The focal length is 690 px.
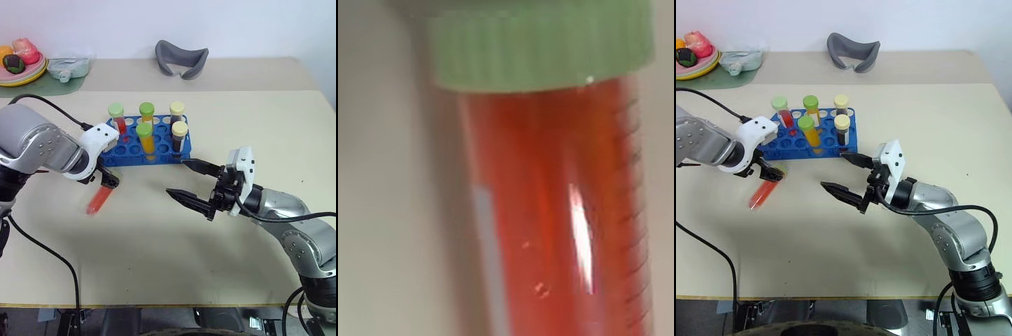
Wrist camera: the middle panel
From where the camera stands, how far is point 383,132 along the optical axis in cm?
13.4

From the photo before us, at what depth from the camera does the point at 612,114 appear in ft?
0.39

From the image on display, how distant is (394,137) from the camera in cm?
13.4

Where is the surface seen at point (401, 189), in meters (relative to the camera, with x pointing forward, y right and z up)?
(0.138, -0.021, -0.004)

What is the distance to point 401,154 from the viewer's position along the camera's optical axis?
0.445 feet

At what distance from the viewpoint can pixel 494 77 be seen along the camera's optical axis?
0.11 metres

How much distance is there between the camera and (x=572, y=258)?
0.12m

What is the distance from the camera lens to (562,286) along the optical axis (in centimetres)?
12.0

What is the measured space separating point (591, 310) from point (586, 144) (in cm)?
2.8

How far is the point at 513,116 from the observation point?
0.381 ft

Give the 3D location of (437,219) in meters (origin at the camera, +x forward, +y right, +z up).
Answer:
(0.141, -0.014, -0.010)

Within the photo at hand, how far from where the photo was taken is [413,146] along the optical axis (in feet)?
0.45

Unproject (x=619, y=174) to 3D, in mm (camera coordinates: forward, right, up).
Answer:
(121, 19, -1)
